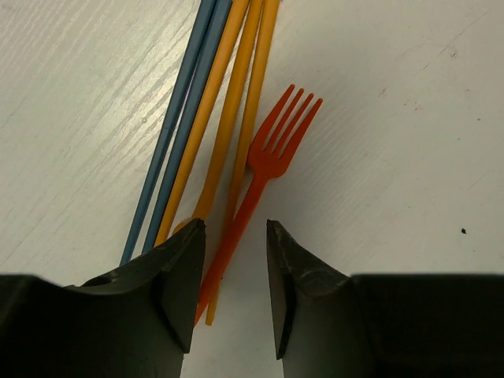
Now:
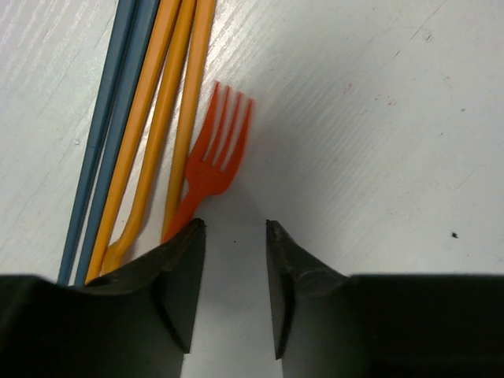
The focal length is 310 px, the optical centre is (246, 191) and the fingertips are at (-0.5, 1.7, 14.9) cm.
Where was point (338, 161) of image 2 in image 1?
[367, 156]
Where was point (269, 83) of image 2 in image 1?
[315, 83]
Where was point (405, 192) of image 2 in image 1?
[423, 188]
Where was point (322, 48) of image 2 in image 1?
[363, 56]
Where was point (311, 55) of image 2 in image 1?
[353, 61]
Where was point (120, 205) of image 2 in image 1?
[186, 184]
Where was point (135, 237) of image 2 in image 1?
[206, 214]
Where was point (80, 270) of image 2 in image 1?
[147, 244]
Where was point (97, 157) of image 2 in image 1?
[170, 138]
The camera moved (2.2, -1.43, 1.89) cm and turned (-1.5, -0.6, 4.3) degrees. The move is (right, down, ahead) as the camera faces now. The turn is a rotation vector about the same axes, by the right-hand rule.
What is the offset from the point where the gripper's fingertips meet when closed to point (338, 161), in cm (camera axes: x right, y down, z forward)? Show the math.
In image 1: (367, 156)
Lens distortion: small
Without the rotation = (367, 156) rotated by (1.5, 0.6, -4.3) degrees = (368, 138)
Parallax in x = 368 - 338 = 30 px
Pixels from centre = 368 - 246 = 122 px
Depth = (focal length × move right - pixels from centre × move ahead) / parallax = (310 × 2.2 - 122 × 1.89) / 30 = (682 - 230.58) / 30 = 451.42 / 30 = 15.0 cm
Right of the camera = (x - centre x) × depth / focal length = (338 - 246) × 15.0 / 310 = 4.5 cm
Down from the camera = (y - centre y) × depth / focal length = (161 - 191) × 15.0 / 310 = -1.5 cm
From the fingertips = (right, down, depth) - fingertips = (4.5, -1.5, 15.0) - (-0.5, 1.7, 14.9) = (5.0, -3.2, 0.1) cm
Between the fingers? no
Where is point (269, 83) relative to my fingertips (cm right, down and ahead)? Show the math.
In image 1: (315, 83)
Lens distortion: small
Without the rotation = (315, 83) rotated by (1.5, 0.6, -4.3) degrees = (310, 68)
Parallax in x = 310 - 269 = 41 px
Pixels from centre = 310 - 246 = 64 px
Depth = (focal length × move right - pixels from centre × move ahead) / parallax = (310 × 2.2 - 64 × 1.89) / 41 = (682 - 120.96) / 41 = 561.04 / 41 = 13.7 cm
Right of the camera = (x - centre x) × depth / focal length = (269 - 246) × 13.7 / 310 = 1.0 cm
Down from the camera = (y - centre y) × depth / focal length = (83 - 191) × 13.7 / 310 = -4.8 cm
From the fingertips = (right, down, depth) - fingertips = (1.0, -4.8, 13.7) - (-0.5, 1.7, 14.9) = (1.5, -6.5, -1.2) cm
Between the fingers? no
